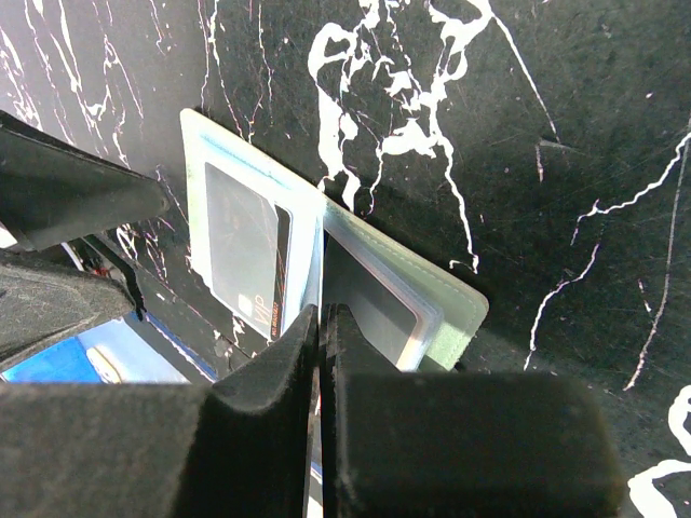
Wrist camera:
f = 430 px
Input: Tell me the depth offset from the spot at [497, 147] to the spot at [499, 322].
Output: about 2.8 cm
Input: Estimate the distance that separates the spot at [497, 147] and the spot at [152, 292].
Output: about 33.1 cm
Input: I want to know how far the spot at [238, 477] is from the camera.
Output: about 5.0 cm
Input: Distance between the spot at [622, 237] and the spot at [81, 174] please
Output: about 20.5 cm
